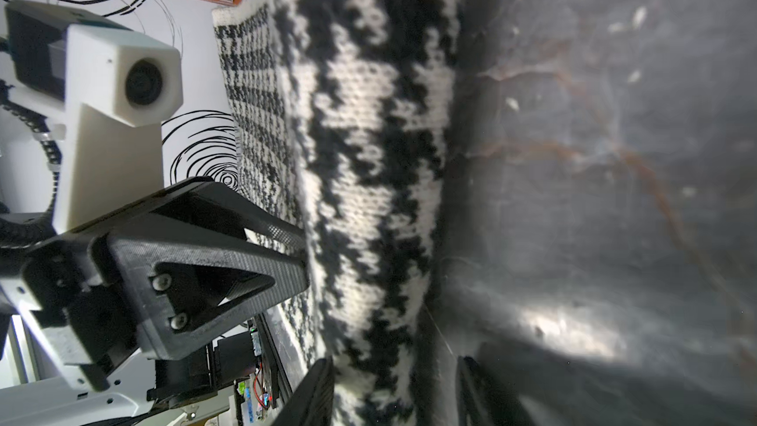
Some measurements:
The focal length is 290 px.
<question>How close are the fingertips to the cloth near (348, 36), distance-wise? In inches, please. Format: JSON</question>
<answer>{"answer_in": 3.6}</answer>
